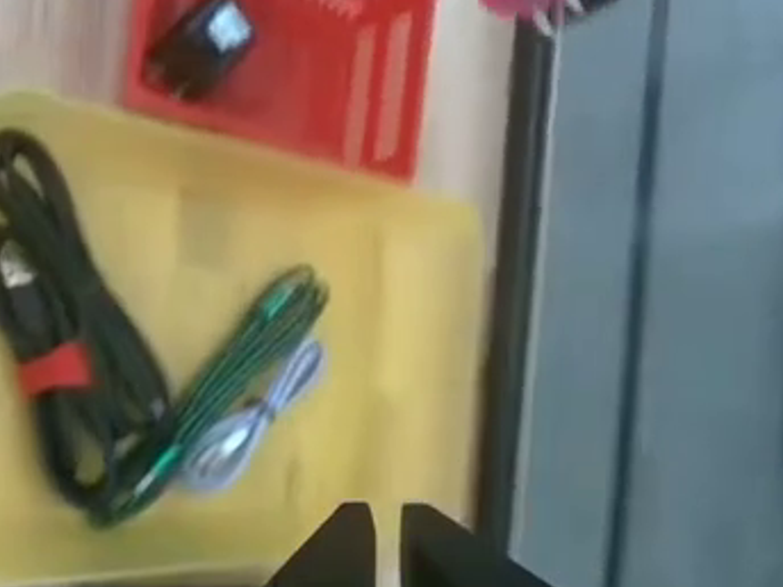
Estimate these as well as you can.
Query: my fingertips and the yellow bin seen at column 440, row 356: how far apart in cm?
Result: 32.0
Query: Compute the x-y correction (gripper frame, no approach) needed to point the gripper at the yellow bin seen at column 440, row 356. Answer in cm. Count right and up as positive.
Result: (5.8, -6.7)
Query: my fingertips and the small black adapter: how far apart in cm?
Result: 31.8
